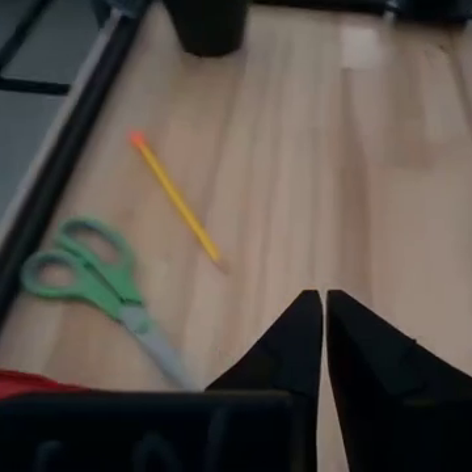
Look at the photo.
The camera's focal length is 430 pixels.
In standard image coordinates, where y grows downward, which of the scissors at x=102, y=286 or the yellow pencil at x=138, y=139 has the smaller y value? the yellow pencil
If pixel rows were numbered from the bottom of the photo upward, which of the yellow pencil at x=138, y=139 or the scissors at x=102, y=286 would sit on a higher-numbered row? the yellow pencil
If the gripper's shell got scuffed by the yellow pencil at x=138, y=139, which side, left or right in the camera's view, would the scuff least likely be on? right
